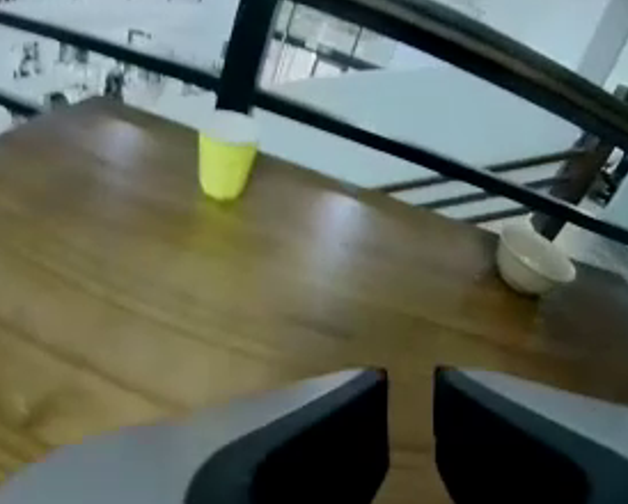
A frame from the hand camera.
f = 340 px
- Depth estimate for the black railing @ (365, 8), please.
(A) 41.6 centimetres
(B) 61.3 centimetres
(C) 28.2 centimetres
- A
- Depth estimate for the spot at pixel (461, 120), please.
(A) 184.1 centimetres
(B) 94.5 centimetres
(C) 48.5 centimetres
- A
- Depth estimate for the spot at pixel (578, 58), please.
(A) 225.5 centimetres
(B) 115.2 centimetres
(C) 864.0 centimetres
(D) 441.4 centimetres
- A
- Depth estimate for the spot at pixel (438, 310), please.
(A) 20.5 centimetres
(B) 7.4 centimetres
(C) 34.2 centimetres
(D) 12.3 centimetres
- C
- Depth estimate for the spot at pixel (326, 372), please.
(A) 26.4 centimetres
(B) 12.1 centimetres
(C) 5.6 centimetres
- A
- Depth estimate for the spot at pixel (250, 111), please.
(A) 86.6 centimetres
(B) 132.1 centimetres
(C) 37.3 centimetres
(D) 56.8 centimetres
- D
